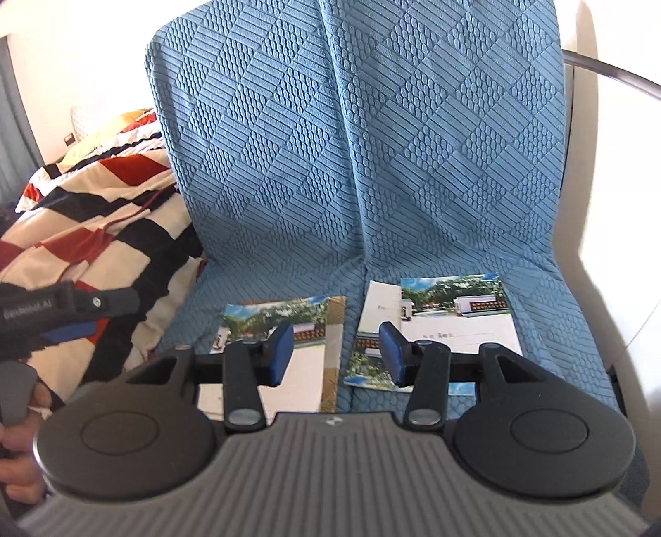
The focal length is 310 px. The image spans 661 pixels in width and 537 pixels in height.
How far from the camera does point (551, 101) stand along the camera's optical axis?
32.5 cm

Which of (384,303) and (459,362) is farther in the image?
(384,303)

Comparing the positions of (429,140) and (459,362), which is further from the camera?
(429,140)

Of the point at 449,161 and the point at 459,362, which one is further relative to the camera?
the point at 449,161

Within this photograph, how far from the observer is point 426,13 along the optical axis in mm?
294

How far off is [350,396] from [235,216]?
1.359 feet

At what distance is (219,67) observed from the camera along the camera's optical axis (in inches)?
15.88

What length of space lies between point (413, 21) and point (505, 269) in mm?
413

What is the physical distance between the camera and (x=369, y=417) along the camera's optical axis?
0.06 m

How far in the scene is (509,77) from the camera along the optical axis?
0.33 metres

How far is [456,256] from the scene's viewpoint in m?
0.51

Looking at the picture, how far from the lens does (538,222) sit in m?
0.46

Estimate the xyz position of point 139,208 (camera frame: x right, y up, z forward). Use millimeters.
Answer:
(-393, 105, 516)

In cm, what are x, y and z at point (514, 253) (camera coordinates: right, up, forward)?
(32.2, 1.4, 49.4)

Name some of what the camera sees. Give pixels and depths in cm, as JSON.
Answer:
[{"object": "blue textured seat", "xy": [372, 165], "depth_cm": 44.9}]

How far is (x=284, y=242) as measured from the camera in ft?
2.02

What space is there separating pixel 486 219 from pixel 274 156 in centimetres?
37.7

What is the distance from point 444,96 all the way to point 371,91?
0.341 ft
